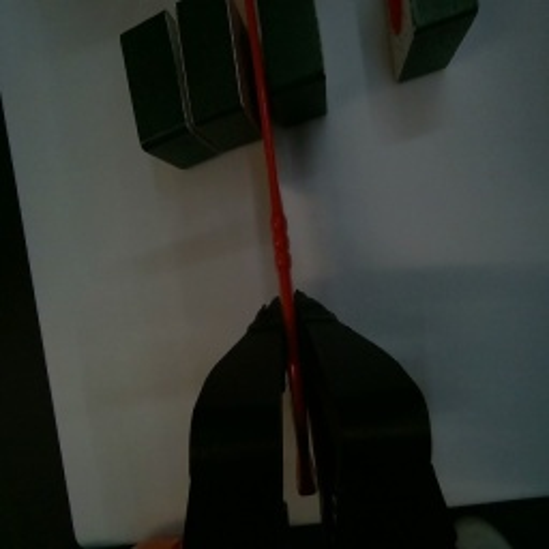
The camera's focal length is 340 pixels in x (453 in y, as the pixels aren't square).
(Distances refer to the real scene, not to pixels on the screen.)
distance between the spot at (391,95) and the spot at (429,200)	39 mm
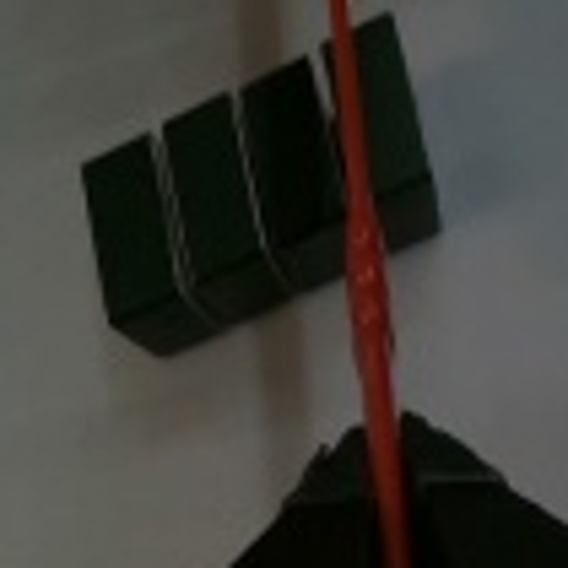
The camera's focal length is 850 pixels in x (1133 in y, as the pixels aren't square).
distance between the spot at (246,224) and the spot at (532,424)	89 mm
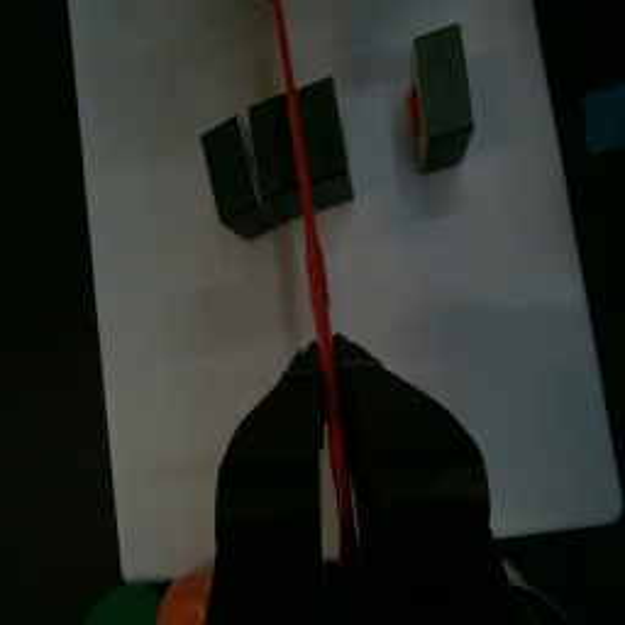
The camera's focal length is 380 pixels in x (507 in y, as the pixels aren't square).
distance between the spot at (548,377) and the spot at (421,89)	123 mm
